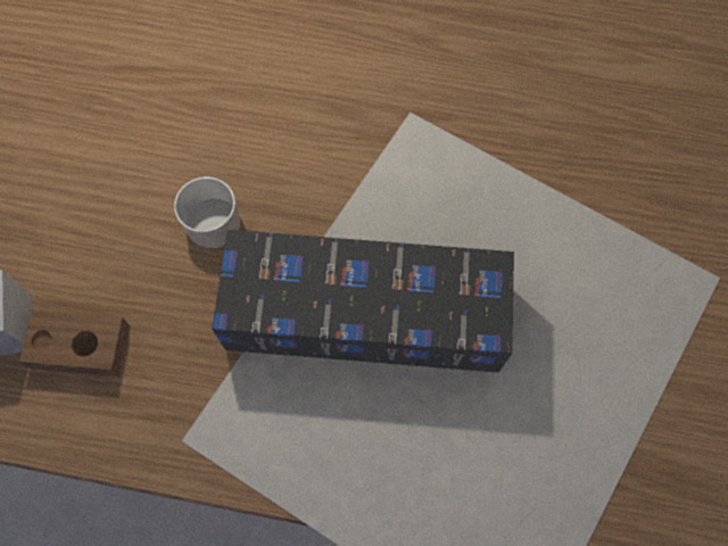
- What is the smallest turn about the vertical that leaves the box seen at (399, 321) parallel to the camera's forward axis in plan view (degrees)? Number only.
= 85
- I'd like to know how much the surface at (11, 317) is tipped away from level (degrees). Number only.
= 90
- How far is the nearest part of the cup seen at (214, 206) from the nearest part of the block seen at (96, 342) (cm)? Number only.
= 9.9
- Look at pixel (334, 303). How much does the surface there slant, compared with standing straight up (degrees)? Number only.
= 90
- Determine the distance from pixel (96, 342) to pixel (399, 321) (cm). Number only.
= 28.9
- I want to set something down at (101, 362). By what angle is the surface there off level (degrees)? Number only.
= 1
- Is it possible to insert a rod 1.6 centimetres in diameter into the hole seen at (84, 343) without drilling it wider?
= Yes
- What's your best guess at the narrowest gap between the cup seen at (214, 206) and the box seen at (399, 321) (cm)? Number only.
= 1.9
